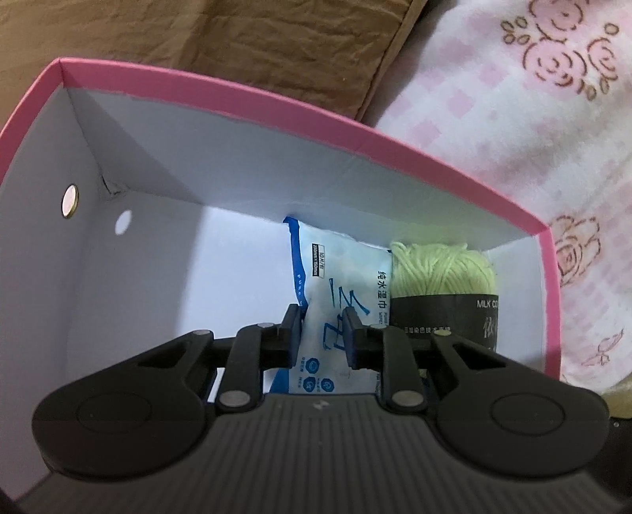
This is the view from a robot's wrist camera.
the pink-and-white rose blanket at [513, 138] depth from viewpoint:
13.1 cm.
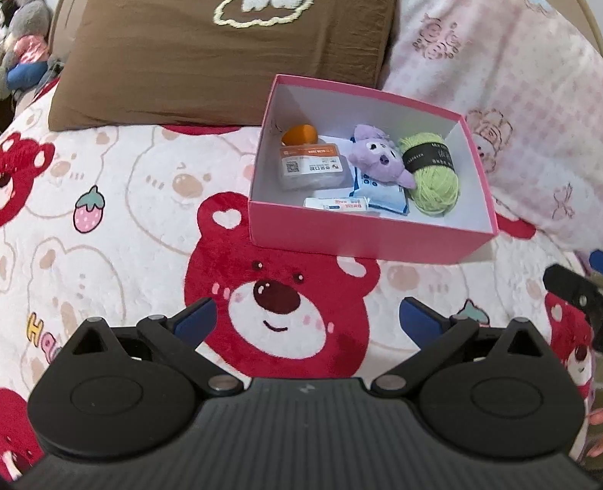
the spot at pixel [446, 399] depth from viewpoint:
5.2 cm.
